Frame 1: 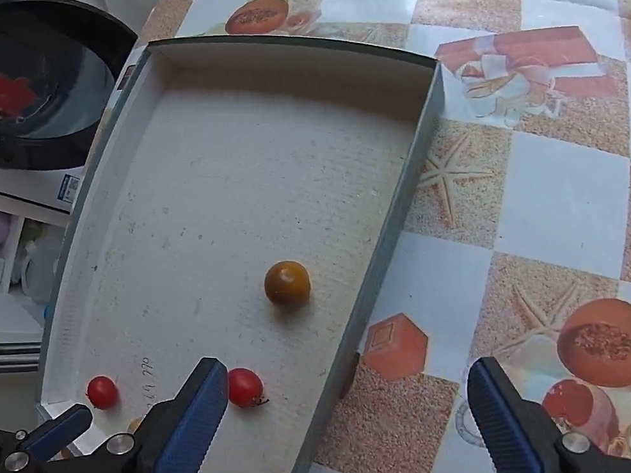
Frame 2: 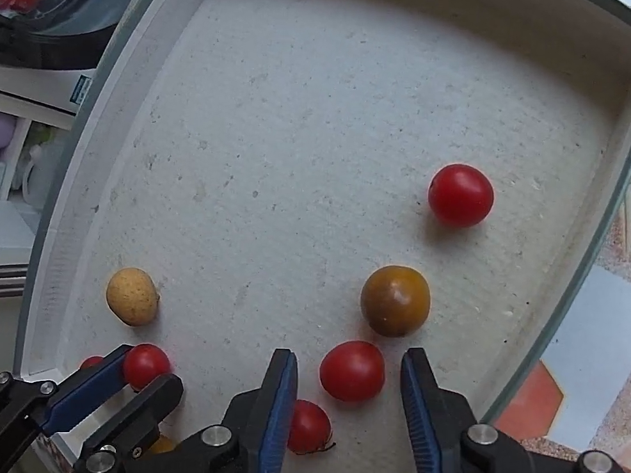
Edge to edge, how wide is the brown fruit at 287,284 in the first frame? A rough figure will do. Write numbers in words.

Twenty-two millimetres.

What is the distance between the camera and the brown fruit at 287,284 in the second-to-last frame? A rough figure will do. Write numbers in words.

One hundred eighty-one millimetres.

